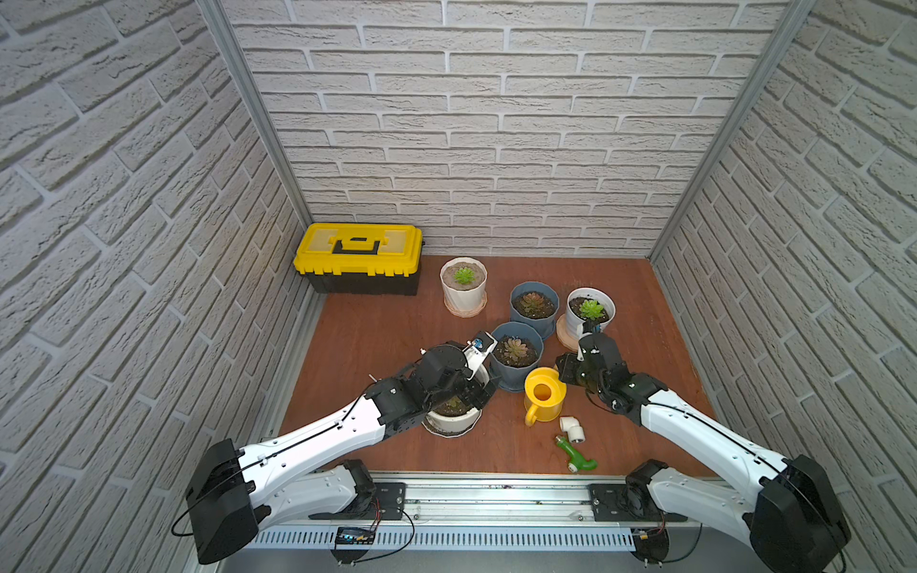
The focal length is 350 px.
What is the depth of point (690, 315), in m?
1.068
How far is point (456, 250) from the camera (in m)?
1.258
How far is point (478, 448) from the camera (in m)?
0.830
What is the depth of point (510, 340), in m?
0.910
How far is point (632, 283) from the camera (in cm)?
116.8
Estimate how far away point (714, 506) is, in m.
0.520
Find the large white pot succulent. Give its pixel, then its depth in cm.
(451, 418), 73.4 cm
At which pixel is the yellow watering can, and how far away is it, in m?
(543, 398), 0.788 m
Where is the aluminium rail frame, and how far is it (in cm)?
(533, 514), 75.7 cm
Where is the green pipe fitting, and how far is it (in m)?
(577, 461), 0.801 m
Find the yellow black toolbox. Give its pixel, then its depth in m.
(385, 259), 1.024 m
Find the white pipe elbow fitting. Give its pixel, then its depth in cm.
(575, 431), 82.6 cm
